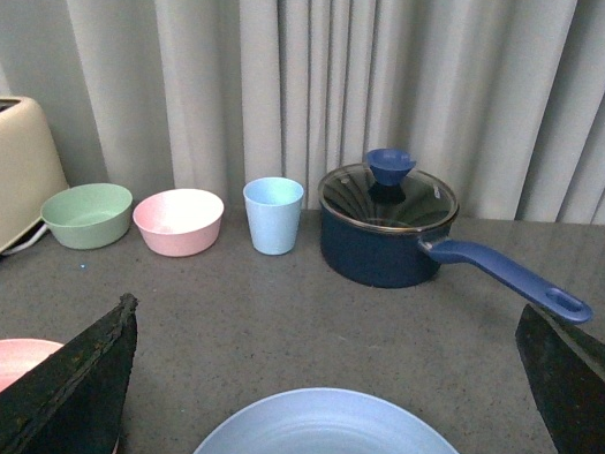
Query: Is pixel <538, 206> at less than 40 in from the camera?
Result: Yes.
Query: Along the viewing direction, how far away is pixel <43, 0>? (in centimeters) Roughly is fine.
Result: 58 cm.
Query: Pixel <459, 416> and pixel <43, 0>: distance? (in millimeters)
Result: 687 mm.
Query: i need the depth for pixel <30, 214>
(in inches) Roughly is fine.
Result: 24 in.
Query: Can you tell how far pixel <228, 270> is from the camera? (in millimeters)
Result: 570 mm.
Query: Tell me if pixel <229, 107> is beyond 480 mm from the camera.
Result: Yes.
